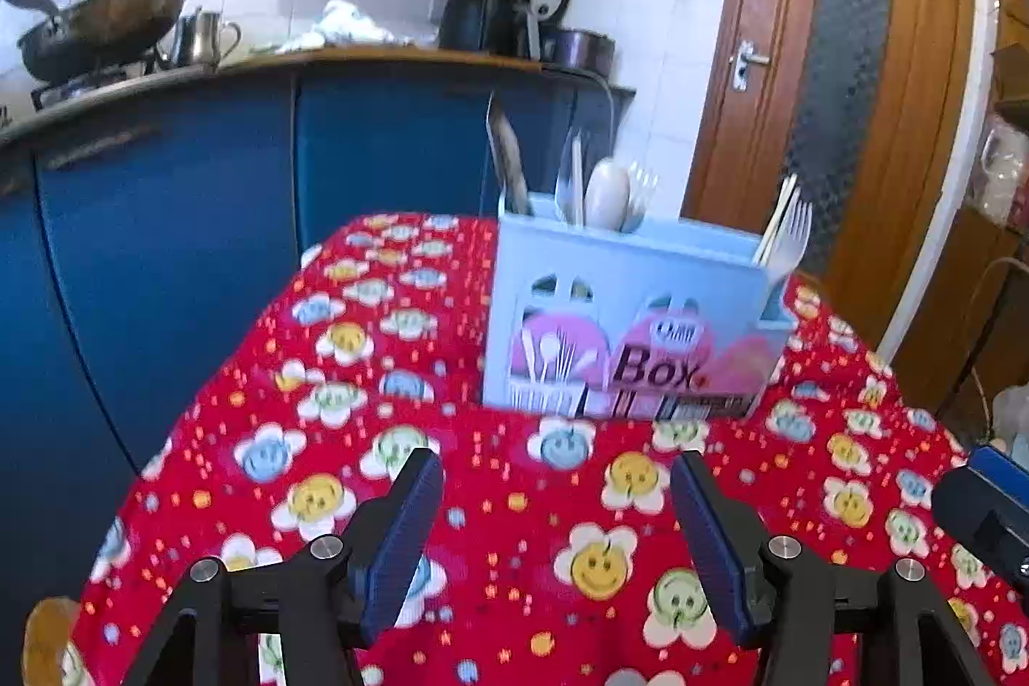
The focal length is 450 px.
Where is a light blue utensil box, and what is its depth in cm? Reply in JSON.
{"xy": [653, 323], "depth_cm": 23.5}
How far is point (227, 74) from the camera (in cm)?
36.3
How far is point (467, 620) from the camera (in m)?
0.150
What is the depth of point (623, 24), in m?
1.316
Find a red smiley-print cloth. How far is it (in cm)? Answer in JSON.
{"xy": [552, 613], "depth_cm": 15.9}
